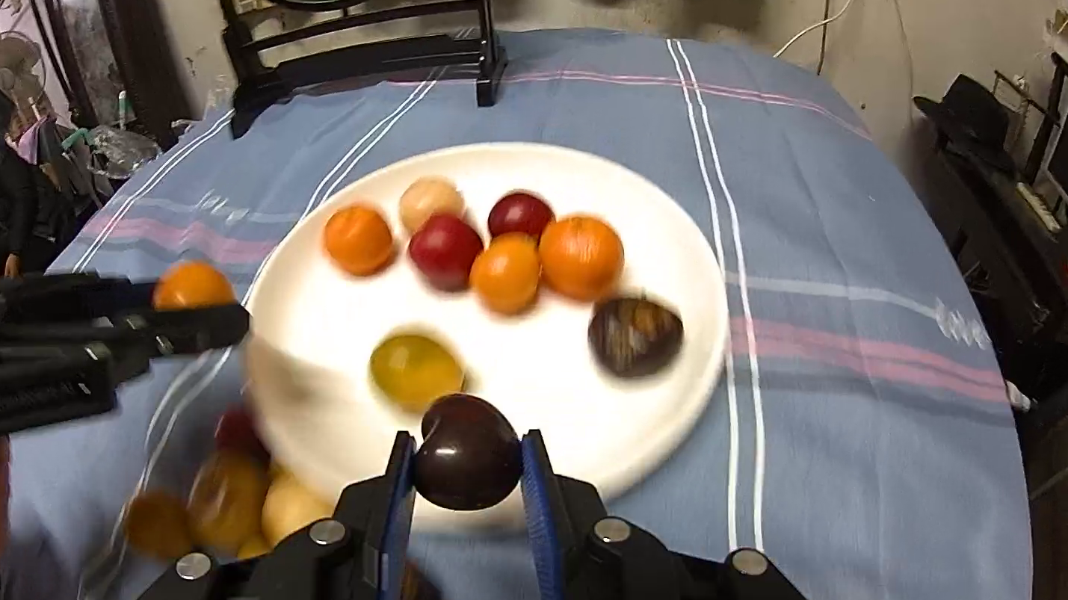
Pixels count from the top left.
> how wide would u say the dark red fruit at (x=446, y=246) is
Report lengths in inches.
1.4 inches
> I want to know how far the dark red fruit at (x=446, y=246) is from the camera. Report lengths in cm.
24.0 centimeters
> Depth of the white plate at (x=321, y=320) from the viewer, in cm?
25.9 centimeters
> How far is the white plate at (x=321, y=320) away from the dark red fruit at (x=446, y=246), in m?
0.086 meters
